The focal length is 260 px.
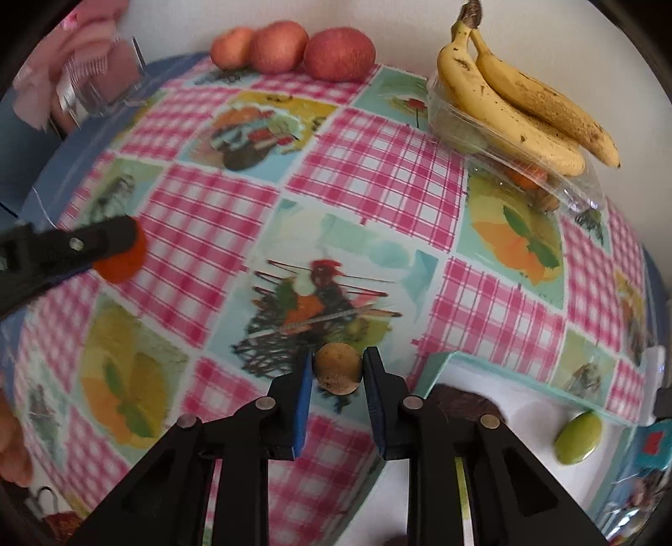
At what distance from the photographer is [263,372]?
14.6cm

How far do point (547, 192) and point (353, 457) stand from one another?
0.265 meters

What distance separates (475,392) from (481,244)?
103mm

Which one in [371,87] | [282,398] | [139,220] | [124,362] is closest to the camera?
[282,398]

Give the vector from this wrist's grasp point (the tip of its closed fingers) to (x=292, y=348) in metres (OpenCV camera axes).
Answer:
(-0.027, 0.000, 0.021)

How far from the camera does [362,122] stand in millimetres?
199

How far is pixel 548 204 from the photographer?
0.170 metres

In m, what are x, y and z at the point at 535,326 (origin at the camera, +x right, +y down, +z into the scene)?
(0.149, 0.028, 0.148)

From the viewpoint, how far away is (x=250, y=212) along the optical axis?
171 millimetres

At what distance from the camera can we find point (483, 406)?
0.115 metres

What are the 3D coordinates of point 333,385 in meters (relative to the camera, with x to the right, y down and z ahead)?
(-0.001, 0.046, 0.117)

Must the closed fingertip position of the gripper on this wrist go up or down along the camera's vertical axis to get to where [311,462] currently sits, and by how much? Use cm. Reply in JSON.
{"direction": "down", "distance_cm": 7.0}

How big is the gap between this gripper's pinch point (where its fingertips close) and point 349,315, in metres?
0.035

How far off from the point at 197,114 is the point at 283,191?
166mm

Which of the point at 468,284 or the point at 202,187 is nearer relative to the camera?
the point at 468,284

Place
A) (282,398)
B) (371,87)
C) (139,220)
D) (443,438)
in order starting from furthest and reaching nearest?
(371,87), (139,220), (282,398), (443,438)

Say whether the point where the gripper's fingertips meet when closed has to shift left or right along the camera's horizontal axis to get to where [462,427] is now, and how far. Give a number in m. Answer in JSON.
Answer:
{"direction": "right", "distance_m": 0.042}

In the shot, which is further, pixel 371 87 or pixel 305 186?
pixel 371 87

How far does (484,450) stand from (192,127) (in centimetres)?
31.8

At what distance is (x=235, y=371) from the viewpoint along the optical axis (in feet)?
0.478

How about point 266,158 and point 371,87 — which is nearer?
point 266,158

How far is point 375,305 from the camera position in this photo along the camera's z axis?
0.157 metres

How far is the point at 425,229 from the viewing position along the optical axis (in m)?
0.166

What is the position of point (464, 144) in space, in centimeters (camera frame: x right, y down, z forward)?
(10.5, -11.7, 16.6)

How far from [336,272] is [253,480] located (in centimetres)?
12.9

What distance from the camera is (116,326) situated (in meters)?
0.148

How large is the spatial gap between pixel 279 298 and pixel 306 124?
0.156m
